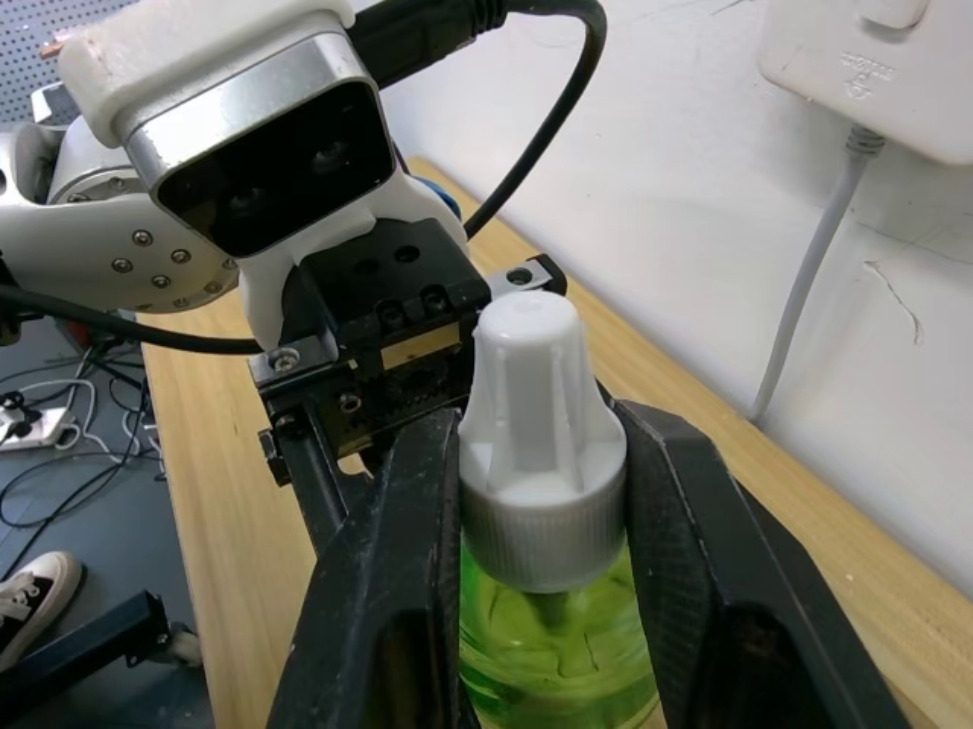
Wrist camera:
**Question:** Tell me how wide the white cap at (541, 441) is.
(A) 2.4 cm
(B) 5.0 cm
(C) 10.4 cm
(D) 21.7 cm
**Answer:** A

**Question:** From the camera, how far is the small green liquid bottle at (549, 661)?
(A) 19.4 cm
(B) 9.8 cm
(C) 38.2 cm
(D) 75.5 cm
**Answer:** B

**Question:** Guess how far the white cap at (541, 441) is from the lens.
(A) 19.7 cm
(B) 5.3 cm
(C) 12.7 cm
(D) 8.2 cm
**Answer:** D

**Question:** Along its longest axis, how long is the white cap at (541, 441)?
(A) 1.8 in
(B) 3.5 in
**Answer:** A

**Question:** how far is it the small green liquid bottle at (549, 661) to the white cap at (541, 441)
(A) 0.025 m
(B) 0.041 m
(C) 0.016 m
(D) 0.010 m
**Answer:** B

